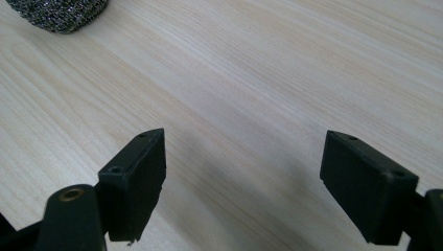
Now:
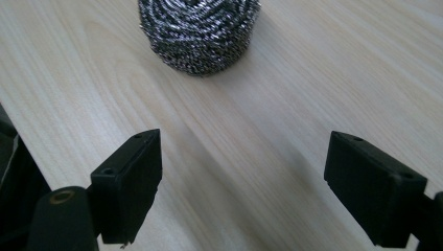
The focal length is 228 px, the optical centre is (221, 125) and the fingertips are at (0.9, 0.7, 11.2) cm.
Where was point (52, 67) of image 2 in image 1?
out of view
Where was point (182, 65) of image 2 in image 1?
[43, 19]
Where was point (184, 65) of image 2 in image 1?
[45, 19]
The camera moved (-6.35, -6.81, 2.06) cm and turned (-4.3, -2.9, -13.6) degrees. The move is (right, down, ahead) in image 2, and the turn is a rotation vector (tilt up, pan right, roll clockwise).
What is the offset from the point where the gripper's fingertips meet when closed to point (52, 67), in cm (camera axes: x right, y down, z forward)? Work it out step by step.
Same point in image 1: out of view, so can't triangulate
Depth: about 14.0 cm
Right of the camera = (x - centre x) * depth / focal length = (52 - 221) * 14.0 / 228 = -10.4 cm
Down from the camera = (y - centre y) * depth / focal length = (67 - 125) * 14.0 / 228 = -3.6 cm
From the fingertips = (right, down, depth) - fingertips = (-10.4, -3.6, 14.0) - (0.9, 0.7, 11.2) = (-11.3, -4.3, 2.8) cm
Between the fingers? no
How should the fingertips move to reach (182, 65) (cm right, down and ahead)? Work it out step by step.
Same point in image 1: (43, 19)
Lens distortion: small
With the camera's turn undone = (43, 19) rotated by (4.3, 2.9, 13.6) degrees = (85, -37)
Parallax in y = -37 - 65 = -102 px
Pixels from centre = -37 - 125 = -162 px
Depth = (focal length * move down - pixels from centre * move ahead) / parallax = (228 * (-6.81) - (-162) * 2.06) / (-102) = (-1552.68 - (-333.72)) / (-102) = -1218.96 / (-102) = 12.0 cm
Right of the camera = (x - centre x) * depth / focal length = (182 - 221) * 12.0 / 228 = -2.1 cm
Down from the camera = (y - centre y) * depth / focal length = (65 - 125) * 12.0 / 228 = -3.2 cm
From the fingertips = (right, down, depth) - fingertips = (-2.1, -3.2, 12.0) - (0.9, 0.7, 11.2) = (-3.0, -3.9, 0.8) cm
Between the fingers? no
